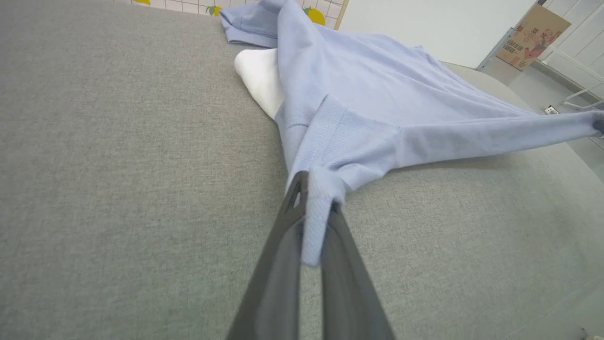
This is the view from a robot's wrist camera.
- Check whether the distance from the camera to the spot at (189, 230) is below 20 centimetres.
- Yes.
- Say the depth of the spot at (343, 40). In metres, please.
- I'd estimate 0.355 metres.
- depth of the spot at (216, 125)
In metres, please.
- It's 0.208 metres away.
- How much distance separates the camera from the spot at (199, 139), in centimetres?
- The spot at (199, 139) sits about 19.5 centimetres away.
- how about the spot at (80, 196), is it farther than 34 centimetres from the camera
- No.
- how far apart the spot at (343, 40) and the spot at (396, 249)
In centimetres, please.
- About 30.9 centimetres, straight-line.
